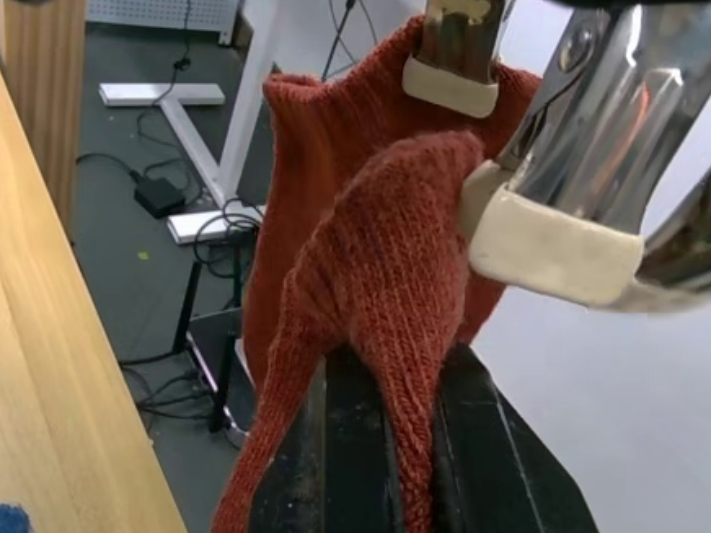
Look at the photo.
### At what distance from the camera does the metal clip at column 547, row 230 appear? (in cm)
8.1 cm

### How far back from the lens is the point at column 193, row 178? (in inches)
53.5 in

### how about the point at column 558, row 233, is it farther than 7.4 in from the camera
no

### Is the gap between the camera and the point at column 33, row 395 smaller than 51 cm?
yes

